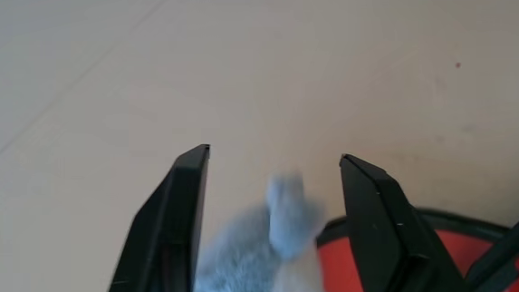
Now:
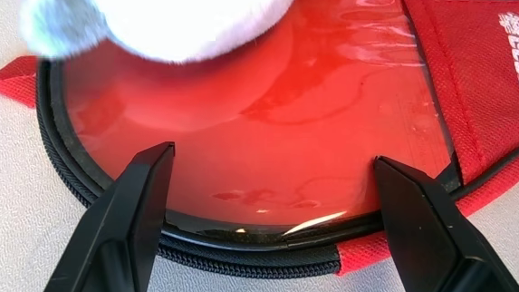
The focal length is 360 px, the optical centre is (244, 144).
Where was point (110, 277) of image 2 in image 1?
on the gripper
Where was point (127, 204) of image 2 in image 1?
on the gripper
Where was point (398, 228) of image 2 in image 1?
on the gripper
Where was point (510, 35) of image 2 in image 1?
out of view
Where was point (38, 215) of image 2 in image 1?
out of view
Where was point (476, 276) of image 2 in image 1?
on the gripper
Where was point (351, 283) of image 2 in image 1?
out of view
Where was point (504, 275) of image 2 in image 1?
on the gripper
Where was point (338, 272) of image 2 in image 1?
out of view
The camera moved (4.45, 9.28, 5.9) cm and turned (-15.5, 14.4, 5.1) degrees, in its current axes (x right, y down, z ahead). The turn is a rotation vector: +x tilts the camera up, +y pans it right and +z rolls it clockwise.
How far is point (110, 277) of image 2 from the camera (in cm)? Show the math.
Same point in image 1: it moves with the camera, so can't triangulate
Estimated depth ~ 7.7 cm
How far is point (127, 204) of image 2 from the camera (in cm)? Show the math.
Same point in image 1: it moves with the camera, so can't triangulate
Estimated depth ~ 8.4 cm
